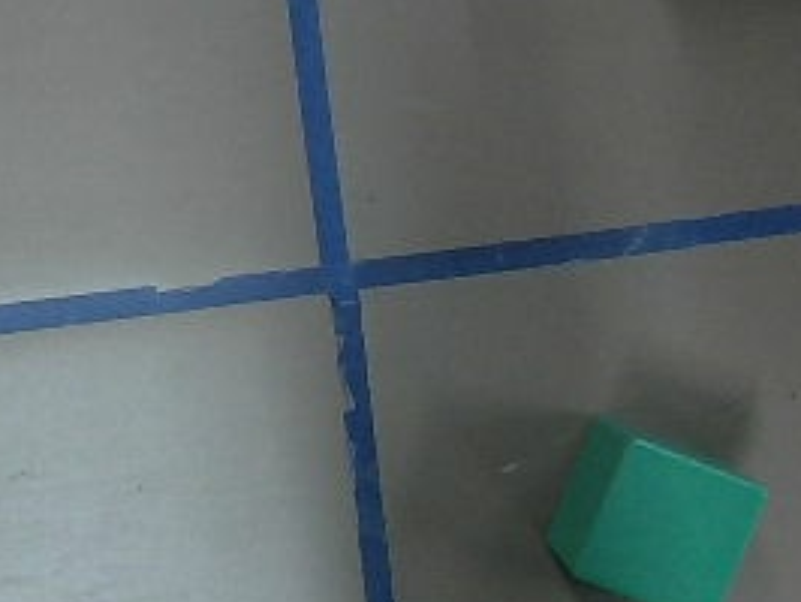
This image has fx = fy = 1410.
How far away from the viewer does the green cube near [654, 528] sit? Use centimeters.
43.6
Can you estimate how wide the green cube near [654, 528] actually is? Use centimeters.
5.9
